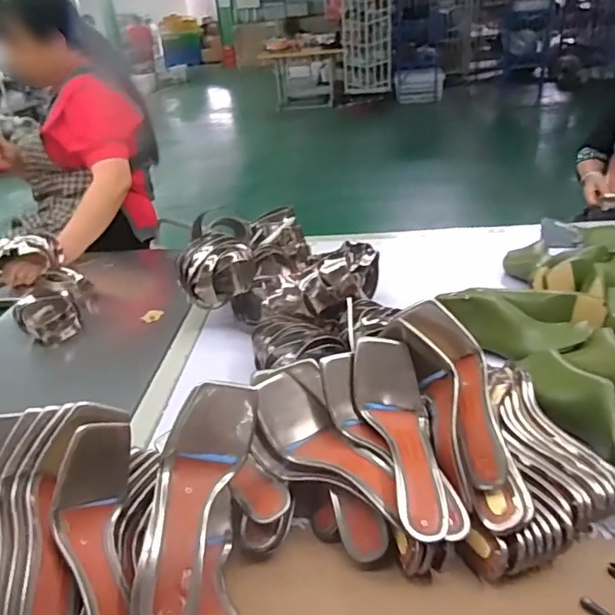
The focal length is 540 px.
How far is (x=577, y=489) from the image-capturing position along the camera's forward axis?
553 millimetres

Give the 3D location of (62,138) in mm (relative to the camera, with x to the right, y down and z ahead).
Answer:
(-622, -429, 1374)

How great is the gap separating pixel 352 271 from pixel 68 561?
60.8 cm

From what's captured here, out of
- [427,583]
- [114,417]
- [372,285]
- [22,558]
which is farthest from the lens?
[372,285]

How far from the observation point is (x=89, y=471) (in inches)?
21.03

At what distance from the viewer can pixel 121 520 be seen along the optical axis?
1.789 ft

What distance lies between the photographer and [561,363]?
0.713 metres

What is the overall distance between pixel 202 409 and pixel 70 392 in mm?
581

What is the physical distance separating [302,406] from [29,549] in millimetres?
293

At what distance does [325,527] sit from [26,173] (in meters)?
1.426

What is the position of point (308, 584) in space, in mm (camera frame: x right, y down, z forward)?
(1, 268, 525)

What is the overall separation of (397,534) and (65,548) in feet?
1.031

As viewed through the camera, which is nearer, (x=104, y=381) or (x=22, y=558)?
(x=22, y=558)

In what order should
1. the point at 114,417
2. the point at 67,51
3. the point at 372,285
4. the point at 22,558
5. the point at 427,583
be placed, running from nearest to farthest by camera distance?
the point at 22,558
the point at 427,583
the point at 114,417
the point at 372,285
the point at 67,51

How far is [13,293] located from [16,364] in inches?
13.27

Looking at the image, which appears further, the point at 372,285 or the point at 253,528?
the point at 372,285

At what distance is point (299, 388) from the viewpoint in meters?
0.617

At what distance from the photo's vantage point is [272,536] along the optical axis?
1.810 feet

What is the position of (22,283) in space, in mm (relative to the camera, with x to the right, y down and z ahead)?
(-648, -55, 1233)

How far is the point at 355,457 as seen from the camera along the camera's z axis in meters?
0.579

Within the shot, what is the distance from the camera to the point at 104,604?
0.464 metres

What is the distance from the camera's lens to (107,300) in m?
1.159

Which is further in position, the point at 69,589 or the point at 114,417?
the point at 114,417
